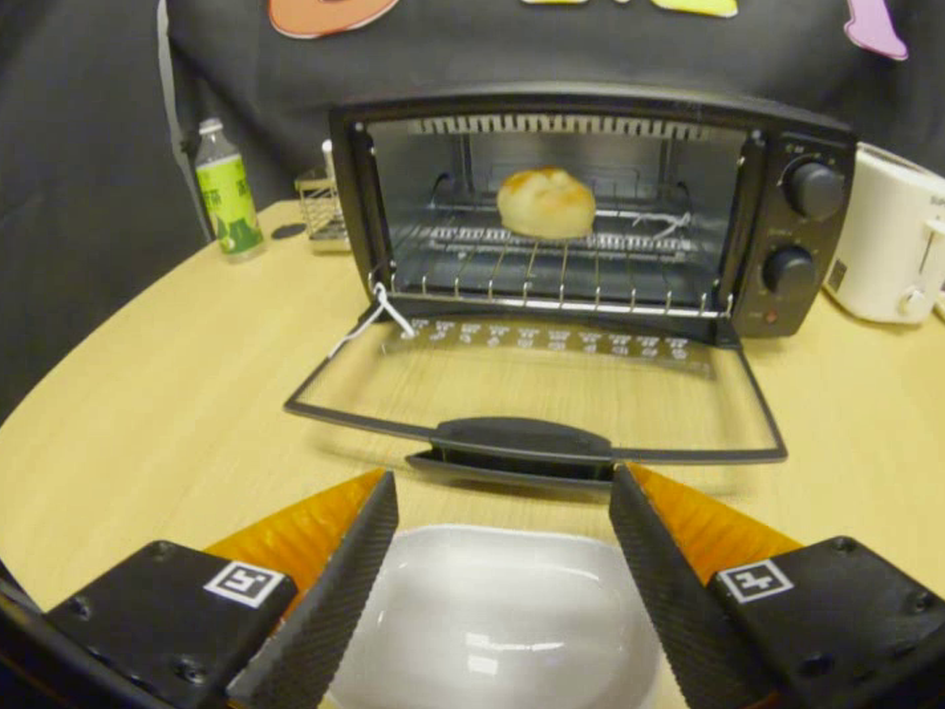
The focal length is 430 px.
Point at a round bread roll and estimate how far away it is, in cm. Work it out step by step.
Position in the image: (546, 202)
Edges: (497, 203), (595, 203)
Apparent size = 595 - 497 = 98 px
Physical size ≈ 6.8 cm
Depth = focal length * physical size / apparent size = 430 * 6.8 / 98 = 29.8 cm
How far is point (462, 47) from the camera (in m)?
0.518
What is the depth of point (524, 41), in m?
0.506
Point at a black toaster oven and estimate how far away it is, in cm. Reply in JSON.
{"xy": [785, 210], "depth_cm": 20.9}
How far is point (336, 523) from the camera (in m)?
0.098
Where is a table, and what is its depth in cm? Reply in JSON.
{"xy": [147, 409], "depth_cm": 21.8}
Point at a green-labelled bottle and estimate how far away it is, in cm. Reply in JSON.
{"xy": [227, 190], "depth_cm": 39.5}
